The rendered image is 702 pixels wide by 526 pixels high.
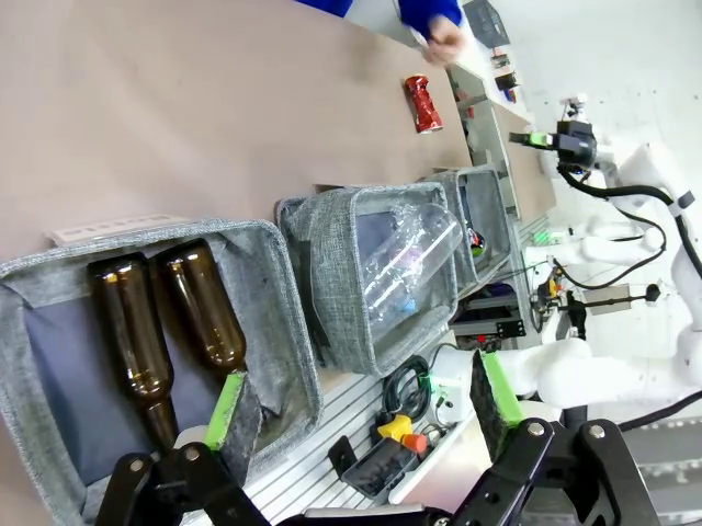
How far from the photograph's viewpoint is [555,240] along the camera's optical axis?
2.193m

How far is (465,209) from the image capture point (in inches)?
35.82

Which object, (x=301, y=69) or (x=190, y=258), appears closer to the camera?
(x=190, y=258)

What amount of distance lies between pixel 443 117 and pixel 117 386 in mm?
898

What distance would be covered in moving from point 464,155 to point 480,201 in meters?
0.137

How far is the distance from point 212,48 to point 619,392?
0.941 m

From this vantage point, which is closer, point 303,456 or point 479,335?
point 303,456

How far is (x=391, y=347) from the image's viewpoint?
0.547 m

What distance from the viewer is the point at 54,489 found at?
0.202 m

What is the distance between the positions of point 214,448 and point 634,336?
147.30 inches

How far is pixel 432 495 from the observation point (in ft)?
2.677

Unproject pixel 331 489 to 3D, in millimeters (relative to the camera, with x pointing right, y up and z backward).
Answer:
(-37, -419, -678)

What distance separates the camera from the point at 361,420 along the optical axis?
0.770m

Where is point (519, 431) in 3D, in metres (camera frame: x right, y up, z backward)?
(0.044, -0.043, -0.092)

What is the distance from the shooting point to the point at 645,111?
241.1cm

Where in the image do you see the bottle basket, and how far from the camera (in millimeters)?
(280,345), 420 millimeters

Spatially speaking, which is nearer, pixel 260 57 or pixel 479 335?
pixel 260 57

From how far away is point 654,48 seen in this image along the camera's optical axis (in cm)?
220.0
